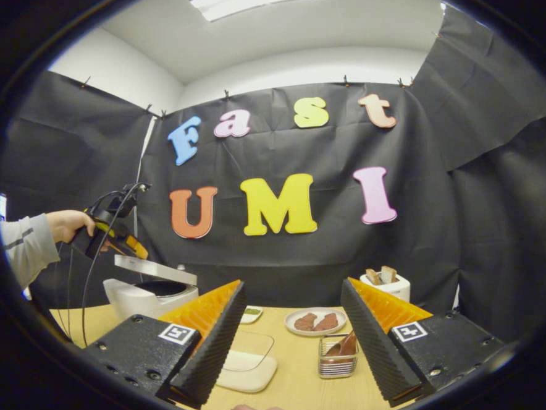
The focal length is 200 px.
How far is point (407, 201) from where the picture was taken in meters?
0.780

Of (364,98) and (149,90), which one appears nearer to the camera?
(364,98)

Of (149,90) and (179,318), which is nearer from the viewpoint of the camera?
(179,318)

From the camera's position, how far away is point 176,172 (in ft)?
3.556

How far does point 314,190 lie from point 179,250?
787mm

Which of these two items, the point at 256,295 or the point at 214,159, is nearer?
the point at 256,295

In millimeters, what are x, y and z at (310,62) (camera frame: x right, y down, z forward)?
(317, -1525, 1388)

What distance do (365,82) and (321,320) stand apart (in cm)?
143.3

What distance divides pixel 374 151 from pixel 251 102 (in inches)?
30.75

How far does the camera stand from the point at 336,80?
3.224 ft

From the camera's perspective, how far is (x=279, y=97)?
1019 mm

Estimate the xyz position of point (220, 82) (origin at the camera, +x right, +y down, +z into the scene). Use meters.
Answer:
(-0.570, -1.417, 1.638)

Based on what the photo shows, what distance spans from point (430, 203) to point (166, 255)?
4.664ft

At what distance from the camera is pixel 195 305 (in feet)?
0.341

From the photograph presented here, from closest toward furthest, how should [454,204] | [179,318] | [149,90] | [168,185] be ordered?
[179,318]
[454,204]
[168,185]
[149,90]

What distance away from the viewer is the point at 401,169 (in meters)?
0.797

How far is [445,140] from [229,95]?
1.332 m

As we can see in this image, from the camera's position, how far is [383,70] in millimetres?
1170

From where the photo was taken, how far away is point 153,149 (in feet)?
3.714

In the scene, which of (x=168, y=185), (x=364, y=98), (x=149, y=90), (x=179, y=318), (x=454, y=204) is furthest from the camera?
(x=149, y=90)

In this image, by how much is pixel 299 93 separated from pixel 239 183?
2.289 feet

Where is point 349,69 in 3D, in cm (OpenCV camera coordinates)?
(64.3, -136.5, 127.2)

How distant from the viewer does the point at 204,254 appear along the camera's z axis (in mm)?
953
